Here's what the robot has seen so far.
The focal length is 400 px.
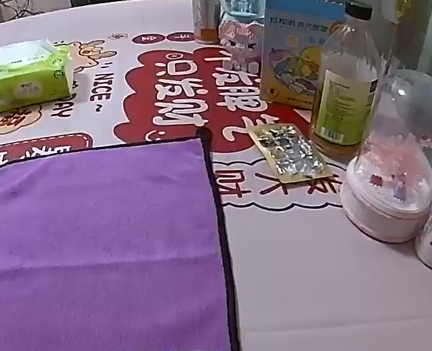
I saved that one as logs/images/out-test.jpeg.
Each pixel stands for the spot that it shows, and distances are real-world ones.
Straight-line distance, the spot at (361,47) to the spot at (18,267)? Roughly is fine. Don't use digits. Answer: four hundred fifty-one millimetres
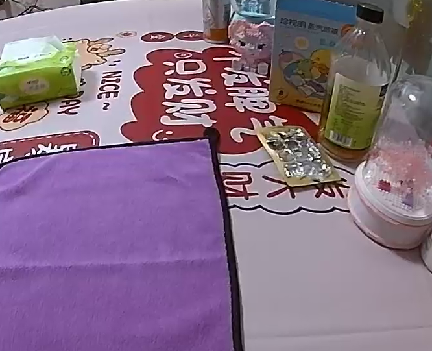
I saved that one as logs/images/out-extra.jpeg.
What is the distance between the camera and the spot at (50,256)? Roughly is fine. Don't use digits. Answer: three hundred sixty-eight millimetres
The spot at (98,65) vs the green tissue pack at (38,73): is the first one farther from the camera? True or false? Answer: true
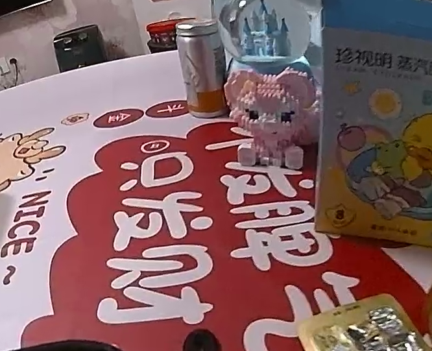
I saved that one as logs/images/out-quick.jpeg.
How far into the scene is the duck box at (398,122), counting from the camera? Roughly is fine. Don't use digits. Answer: two hundred thirty-three millimetres
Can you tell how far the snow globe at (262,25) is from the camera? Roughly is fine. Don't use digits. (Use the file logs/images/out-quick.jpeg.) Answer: four hundred sixteen millimetres
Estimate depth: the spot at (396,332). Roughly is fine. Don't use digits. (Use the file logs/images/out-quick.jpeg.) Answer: two hundred eight millimetres
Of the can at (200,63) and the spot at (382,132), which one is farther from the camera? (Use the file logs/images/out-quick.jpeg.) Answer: the can at (200,63)
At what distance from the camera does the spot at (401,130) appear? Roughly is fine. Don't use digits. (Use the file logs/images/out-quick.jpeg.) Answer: two hundred thirty-five millimetres
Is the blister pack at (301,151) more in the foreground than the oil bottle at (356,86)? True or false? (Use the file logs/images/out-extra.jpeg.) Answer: false
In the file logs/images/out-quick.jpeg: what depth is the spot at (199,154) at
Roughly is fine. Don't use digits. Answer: four hundred six millimetres
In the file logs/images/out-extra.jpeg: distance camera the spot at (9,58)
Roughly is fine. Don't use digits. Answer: five hundred eighty-six millimetres
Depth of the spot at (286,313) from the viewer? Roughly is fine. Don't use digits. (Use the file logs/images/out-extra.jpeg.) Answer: three hundred forty-two millimetres
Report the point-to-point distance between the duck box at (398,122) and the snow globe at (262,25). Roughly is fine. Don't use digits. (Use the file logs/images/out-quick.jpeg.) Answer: two hundred thirty-one millimetres
